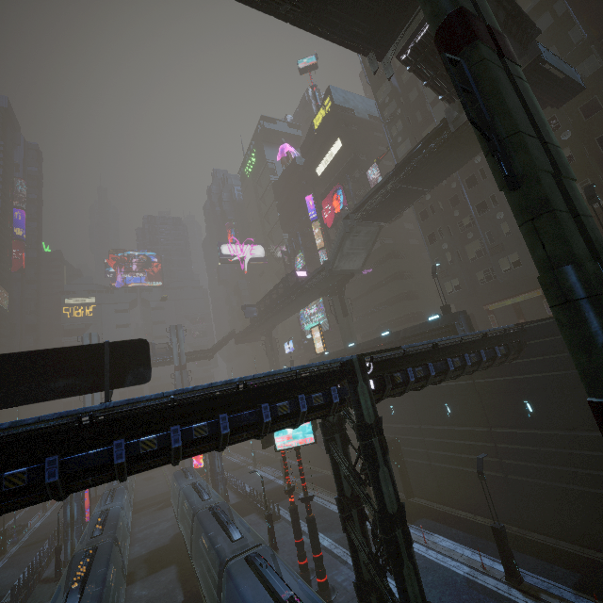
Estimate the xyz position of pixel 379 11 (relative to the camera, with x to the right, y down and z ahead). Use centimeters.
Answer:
(410, -1528, 1591)

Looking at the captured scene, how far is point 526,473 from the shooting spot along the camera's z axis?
18.3 meters

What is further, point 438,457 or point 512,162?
point 438,457

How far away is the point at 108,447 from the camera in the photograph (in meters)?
7.65

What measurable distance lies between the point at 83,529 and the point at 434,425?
35.5 m

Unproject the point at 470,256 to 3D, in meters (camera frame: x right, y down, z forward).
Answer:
(17.95, -4.75, 32.00)

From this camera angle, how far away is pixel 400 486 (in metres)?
27.7

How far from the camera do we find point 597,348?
530cm

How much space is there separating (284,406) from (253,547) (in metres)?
9.26

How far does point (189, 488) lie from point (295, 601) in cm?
2188

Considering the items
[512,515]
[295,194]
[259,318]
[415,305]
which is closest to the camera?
[512,515]

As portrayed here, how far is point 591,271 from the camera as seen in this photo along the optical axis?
5.56 m

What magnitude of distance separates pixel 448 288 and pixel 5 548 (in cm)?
5749

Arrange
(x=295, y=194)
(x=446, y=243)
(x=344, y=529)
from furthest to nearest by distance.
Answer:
(x=295, y=194)
(x=446, y=243)
(x=344, y=529)

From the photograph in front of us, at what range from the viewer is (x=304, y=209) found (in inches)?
2448

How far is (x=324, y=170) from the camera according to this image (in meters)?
52.2

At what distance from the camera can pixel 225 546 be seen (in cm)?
1820

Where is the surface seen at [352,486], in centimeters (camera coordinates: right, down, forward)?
(199, 719, 1170)

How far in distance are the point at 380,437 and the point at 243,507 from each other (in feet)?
93.5

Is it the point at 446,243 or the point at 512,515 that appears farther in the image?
the point at 446,243

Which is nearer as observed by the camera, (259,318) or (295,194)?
(259,318)

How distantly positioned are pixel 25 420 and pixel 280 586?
31.6 ft

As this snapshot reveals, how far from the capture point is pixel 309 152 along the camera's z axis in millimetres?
57938
